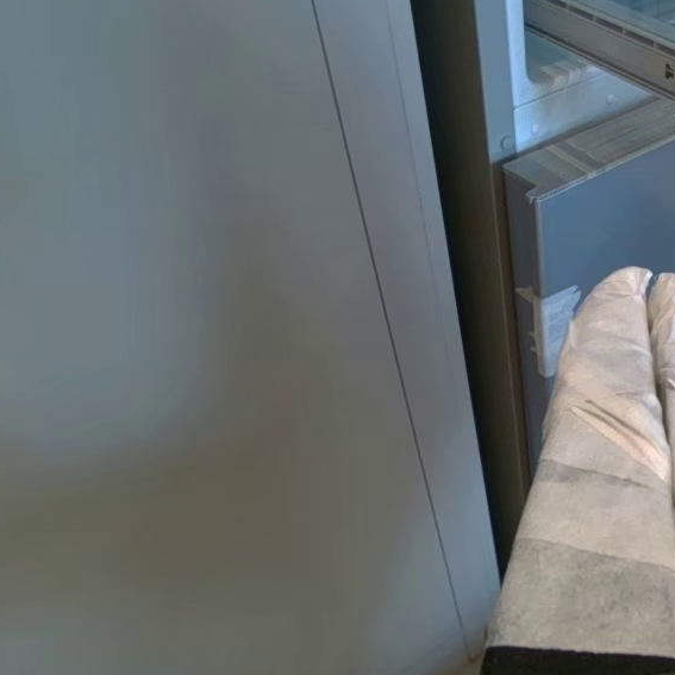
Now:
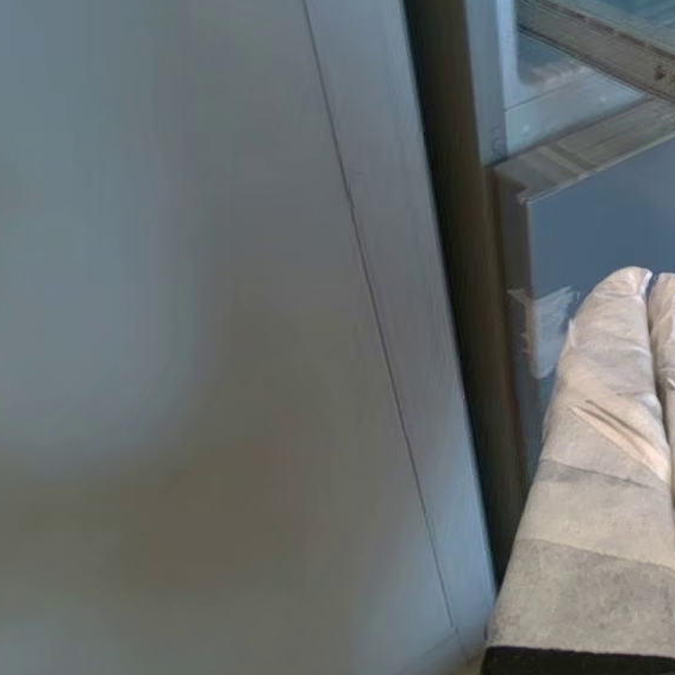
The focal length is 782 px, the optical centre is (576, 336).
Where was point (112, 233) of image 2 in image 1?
[122, 232]
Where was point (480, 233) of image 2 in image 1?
[488, 232]
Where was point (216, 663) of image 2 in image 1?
[224, 659]
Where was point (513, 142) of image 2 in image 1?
[522, 140]
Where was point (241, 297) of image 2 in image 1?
[249, 295]
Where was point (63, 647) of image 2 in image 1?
[73, 642]
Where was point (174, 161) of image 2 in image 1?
[183, 159]
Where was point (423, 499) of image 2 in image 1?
[430, 497]
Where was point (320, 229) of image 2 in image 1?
[329, 227]
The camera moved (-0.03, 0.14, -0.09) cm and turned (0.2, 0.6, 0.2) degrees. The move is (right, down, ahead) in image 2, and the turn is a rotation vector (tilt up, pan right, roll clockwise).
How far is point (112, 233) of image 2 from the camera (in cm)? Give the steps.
In image 1: (122, 232)
Lens distortion: small
Without the rotation = (122, 232) rotated by (-0.2, -0.6, -0.2) degrees = (111, 236)
Disparity in y = 236 - 233 = 3 px, too small to triangulate
Depth by eye: about 46.7 cm
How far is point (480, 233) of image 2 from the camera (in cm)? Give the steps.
In image 1: (488, 232)
Lens distortion: small
Without the rotation = (488, 232) rotated by (-0.2, -0.6, -0.2) degrees = (479, 235)
Disparity in y = 235 - 233 = 2 px, too small to triangulate
Depth by eye: about 67.3 cm
